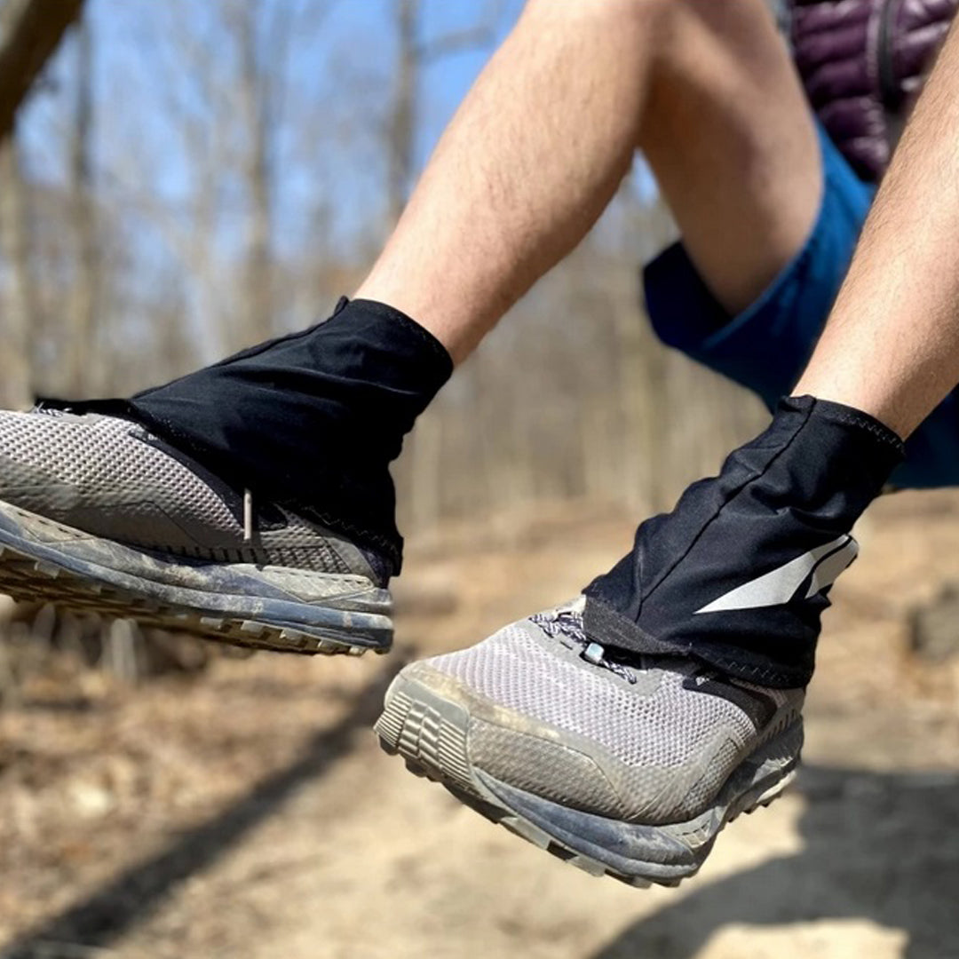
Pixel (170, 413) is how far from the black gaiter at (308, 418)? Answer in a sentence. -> The distance from the black gaiter at (308, 418) to pixel (170, 413) is 3.0 inches.
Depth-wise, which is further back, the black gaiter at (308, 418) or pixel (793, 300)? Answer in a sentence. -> Ranking the black gaiter at (308, 418) and pixel (793, 300) by depth, the farther comes out as pixel (793, 300).
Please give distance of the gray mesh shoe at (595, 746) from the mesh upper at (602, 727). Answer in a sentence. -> Taking depth into account, the gray mesh shoe at (595, 746) and the mesh upper at (602, 727) are 0.4 inches apart.
